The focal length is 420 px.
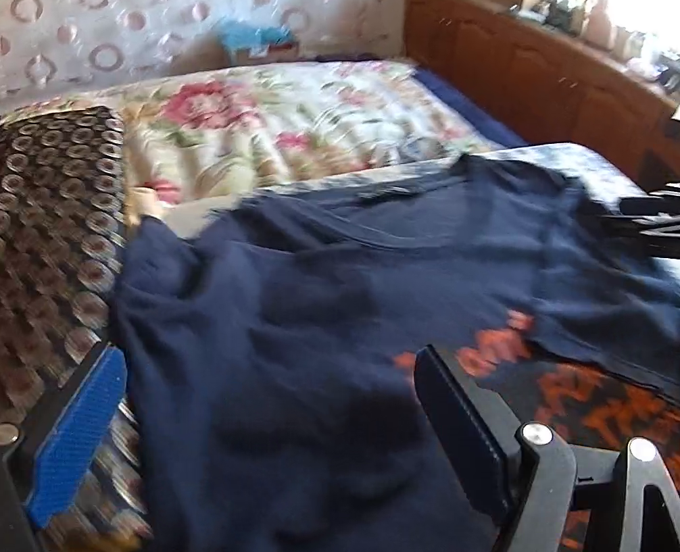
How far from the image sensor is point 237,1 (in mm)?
1566

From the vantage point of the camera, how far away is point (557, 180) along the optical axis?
381 millimetres

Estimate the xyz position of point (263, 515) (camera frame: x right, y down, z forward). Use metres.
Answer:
(-0.029, 0.106, 0.159)

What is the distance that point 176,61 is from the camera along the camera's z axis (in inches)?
64.81

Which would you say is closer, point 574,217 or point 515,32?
point 574,217

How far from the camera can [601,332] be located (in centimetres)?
26.1

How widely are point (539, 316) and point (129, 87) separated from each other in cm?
127.7

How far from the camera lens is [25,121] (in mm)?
238

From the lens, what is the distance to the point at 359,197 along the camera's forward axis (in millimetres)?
335

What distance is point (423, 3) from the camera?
1.781m

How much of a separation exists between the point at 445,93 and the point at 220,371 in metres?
1.291

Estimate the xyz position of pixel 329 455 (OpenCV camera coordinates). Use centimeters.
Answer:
(-0.2, 8.5, 18.4)

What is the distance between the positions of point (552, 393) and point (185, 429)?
0.682 feet

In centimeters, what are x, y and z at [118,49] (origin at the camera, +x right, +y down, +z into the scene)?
(-97.2, -102.0, 147.3)

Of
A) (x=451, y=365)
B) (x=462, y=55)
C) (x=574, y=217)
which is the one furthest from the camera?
(x=462, y=55)

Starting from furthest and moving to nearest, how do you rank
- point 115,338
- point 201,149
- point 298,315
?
point 201,149 > point 298,315 > point 115,338

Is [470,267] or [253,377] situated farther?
[470,267]

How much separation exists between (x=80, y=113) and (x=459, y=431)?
0.325 metres

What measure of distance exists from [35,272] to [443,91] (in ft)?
4.435

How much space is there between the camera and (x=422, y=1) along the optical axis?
1777mm

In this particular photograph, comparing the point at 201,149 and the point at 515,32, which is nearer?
the point at 201,149

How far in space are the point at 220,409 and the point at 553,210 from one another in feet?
1.094

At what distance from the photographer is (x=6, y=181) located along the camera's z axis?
20.0 cm
